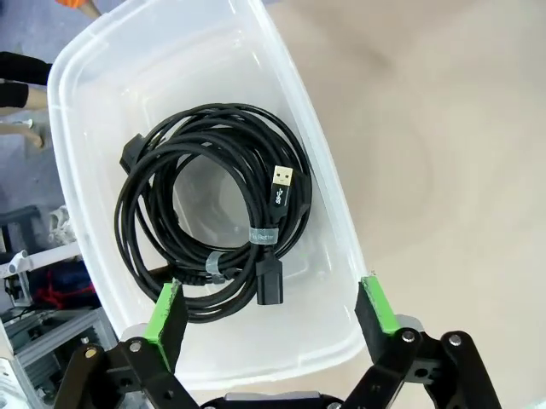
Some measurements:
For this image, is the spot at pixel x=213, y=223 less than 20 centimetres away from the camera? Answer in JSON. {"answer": false}
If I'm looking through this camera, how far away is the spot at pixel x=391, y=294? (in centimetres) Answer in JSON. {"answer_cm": 30.2}
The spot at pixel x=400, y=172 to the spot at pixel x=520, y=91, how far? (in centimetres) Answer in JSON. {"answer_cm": 18.4}
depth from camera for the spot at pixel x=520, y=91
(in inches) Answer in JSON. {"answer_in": 9.8}
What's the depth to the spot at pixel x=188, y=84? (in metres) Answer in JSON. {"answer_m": 0.304}
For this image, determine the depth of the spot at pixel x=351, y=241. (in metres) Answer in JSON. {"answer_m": 0.198}
